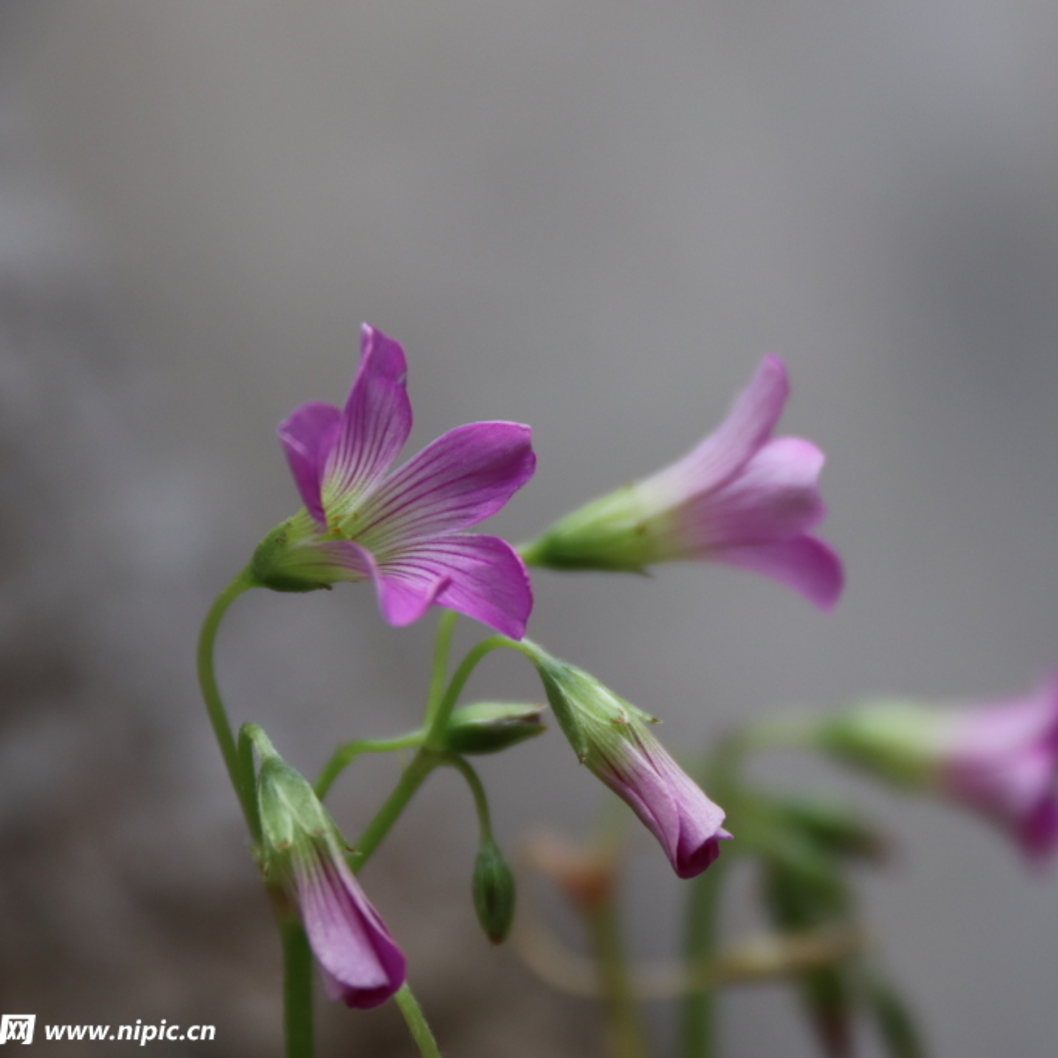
Query: Quick sanity check: the green stem at (219, 704) more than 10 centimeters out from the camera? True or false?
Result: false
Query: What depth would a depth sensor at the camera report for the veined petal at (369, 420)?
Result: 6.9 centimeters
Query: Guess how far the pink flower tube at (716, 505) is from the lens.
Result: 8.3 centimeters
Query: From the camera, how far is point (713, 538)?
Result: 8.3 centimeters
Query: How far is point (431, 494) from me, looking through this camera?
Result: 7.0 centimeters
Query: How much is the distance from the green stem at (219, 704) to point (431, 494)?
Result: 1.5 centimeters
Query: I'm wondering how far the veined petal at (369, 420) is from the pink flower tube at (716, 505).
Result: 2.2 centimeters
